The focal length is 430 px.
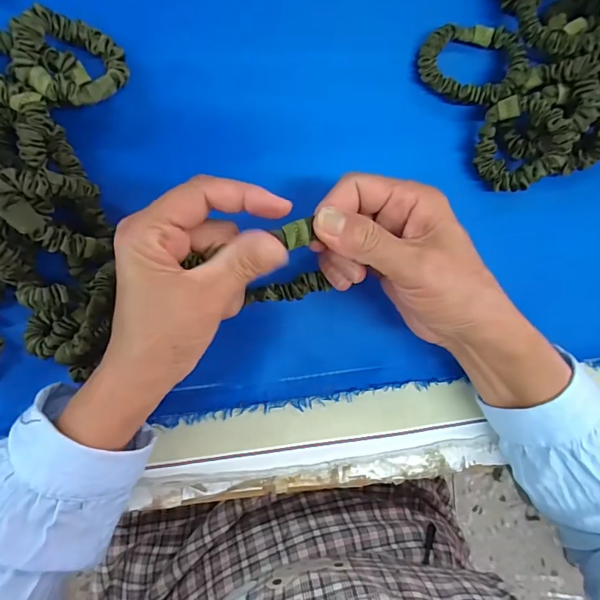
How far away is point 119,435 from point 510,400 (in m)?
0.240

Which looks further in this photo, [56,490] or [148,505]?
[148,505]

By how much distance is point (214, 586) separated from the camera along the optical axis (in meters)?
0.336

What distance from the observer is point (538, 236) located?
362mm

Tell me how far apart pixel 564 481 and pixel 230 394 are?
23.2 centimetres

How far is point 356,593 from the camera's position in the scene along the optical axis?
0.792 ft

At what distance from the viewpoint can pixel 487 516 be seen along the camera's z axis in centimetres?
112.7

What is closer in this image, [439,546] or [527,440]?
[527,440]

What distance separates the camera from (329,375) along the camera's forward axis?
0.318 m

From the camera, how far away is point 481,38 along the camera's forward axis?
0.317m

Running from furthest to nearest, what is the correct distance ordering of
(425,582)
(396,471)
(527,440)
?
(396,471)
(527,440)
(425,582)

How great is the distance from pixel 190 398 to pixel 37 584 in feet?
0.427

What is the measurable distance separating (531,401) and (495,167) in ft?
0.558

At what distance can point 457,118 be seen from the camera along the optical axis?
1.106ft

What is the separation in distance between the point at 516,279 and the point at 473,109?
0.141m

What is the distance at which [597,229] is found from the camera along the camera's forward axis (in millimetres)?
355

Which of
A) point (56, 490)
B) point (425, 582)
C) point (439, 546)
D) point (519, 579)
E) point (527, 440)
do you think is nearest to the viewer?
point (56, 490)

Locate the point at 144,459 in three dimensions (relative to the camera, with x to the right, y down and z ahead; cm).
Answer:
(-9.6, 9.8, 26.6)

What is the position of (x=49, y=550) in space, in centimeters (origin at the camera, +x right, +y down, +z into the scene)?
(-13.6, 13.6, 23.5)

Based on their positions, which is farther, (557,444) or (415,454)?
(415,454)

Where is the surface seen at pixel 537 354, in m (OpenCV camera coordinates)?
(0.138, 0.032, 0.252)

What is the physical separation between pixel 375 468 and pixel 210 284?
0.197 metres

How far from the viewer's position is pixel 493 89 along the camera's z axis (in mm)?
318
